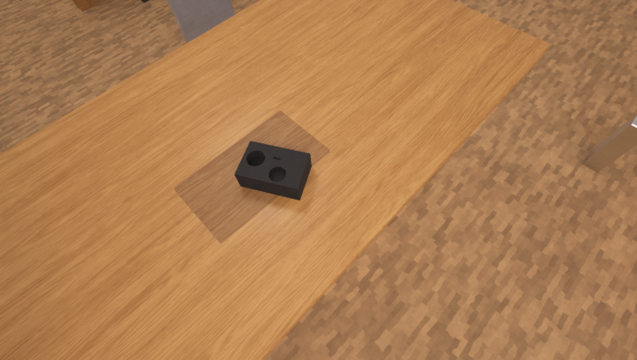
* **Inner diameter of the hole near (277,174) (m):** 0.040 m
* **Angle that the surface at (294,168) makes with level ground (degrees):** 0 deg
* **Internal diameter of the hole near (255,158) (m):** 0.044 m
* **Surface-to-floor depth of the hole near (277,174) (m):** 0.021 m
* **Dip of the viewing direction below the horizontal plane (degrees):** 60 deg
